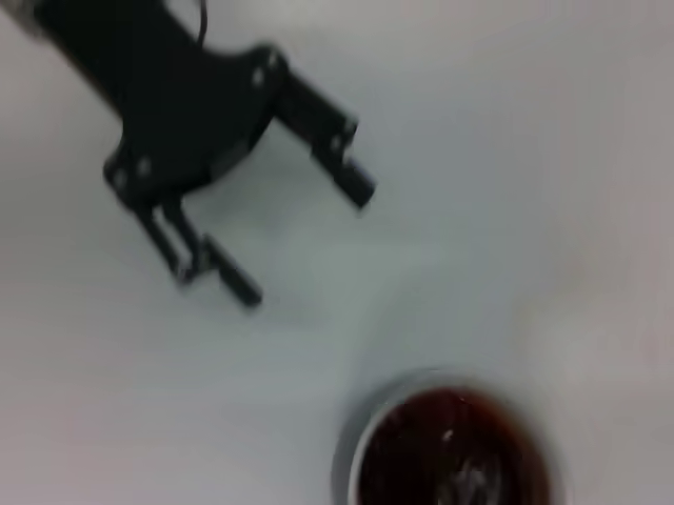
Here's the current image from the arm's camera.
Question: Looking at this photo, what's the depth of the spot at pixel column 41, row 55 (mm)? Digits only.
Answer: 359

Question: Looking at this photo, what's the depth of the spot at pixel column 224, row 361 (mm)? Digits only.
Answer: 318

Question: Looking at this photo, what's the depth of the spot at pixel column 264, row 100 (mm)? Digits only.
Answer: 225

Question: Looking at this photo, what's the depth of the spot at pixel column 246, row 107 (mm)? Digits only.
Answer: 224

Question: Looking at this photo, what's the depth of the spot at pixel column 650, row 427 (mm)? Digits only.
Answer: 311

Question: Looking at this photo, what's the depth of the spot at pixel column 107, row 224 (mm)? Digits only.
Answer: 336

